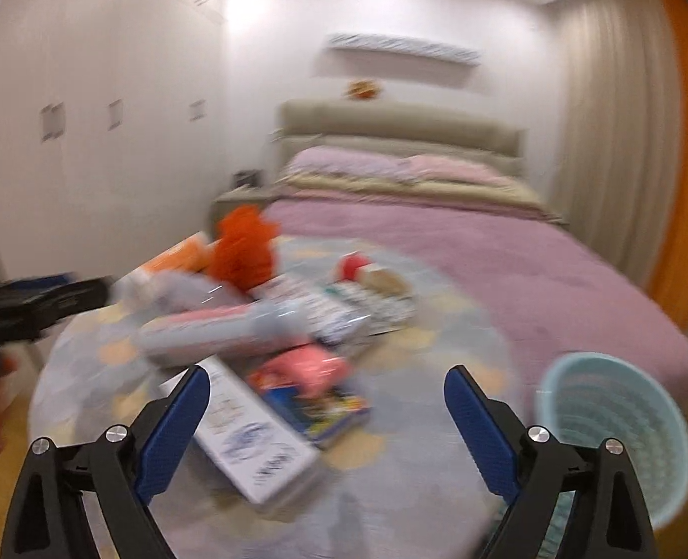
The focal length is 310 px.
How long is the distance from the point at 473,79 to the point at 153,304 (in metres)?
2.676

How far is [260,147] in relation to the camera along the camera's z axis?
2280 millimetres

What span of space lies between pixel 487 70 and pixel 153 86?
2416 millimetres

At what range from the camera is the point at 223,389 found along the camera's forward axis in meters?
0.210

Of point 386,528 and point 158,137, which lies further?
point 158,137

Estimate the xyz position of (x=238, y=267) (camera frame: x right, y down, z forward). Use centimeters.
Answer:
(-10.7, -1.3, 30.2)

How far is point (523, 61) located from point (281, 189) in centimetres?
237.5

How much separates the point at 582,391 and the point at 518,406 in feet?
0.642

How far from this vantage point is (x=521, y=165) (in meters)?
2.101

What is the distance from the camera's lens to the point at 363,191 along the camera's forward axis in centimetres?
164.0

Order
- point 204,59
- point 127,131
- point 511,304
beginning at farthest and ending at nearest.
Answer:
point 204,59
point 127,131
point 511,304

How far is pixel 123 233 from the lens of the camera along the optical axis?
1.167 m

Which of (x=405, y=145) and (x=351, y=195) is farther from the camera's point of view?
(x=405, y=145)

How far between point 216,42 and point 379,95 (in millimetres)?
1361

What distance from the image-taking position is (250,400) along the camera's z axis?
0.204 meters

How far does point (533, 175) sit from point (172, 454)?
9.728ft

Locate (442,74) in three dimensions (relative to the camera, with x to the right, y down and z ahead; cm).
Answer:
(80.0, -163.1, 196.5)

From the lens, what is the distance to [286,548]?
0.138 metres

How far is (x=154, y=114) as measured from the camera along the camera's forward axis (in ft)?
4.107

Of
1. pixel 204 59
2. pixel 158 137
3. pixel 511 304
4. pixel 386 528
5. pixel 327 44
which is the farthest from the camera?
pixel 327 44

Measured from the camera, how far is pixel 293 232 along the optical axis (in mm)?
1188

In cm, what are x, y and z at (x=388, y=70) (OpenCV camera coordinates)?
(36.4, -162.8, 197.6)

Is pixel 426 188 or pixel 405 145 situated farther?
pixel 405 145
